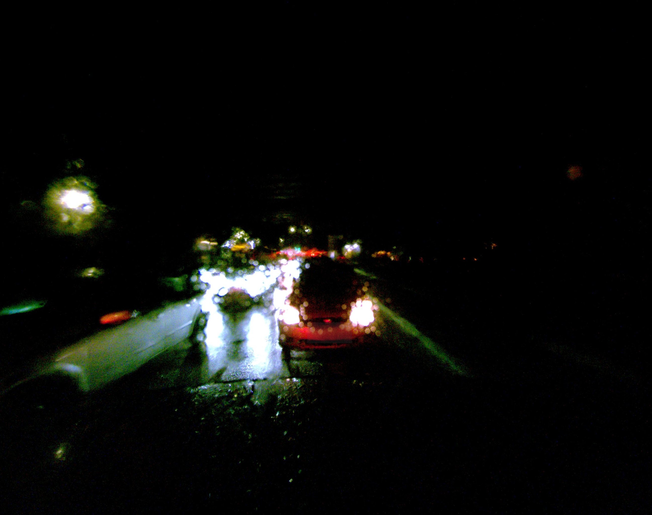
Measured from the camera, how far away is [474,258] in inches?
1756

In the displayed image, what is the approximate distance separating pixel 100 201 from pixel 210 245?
10855 millimetres

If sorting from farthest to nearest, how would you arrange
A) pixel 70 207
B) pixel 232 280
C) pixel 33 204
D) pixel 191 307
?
1. pixel 70 207
2. pixel 33 204
3. pixel 232 280
4. pixel 191 307

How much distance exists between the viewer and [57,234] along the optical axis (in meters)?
10.2

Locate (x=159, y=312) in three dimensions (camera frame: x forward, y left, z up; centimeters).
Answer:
(337, 248, -77)

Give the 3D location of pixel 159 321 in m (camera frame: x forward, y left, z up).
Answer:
(3.28, 2.40, -0.88)

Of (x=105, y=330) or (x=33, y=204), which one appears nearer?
(x=105, y=330)

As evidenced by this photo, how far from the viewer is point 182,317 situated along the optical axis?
3.82m

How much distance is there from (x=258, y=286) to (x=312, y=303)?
481 cm

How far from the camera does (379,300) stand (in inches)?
314

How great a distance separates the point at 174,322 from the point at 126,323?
1005mm

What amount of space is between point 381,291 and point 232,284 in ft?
19.5

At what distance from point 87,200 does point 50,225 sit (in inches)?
170

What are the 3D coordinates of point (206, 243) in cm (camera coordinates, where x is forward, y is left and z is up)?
(2326, 1231, 173)

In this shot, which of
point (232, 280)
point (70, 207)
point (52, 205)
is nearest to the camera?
point (232, 280)

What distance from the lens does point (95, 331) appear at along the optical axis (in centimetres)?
241

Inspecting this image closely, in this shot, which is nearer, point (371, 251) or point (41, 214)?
point (41, 214)

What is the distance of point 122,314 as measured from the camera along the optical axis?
2.94 meters

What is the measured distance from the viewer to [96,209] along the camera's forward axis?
1199 centimetres

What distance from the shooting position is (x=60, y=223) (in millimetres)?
10287

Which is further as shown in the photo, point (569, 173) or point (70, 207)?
point (70, 207)

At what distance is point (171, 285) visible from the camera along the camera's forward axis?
3.97m

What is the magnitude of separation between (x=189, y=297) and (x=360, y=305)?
314 centimetres
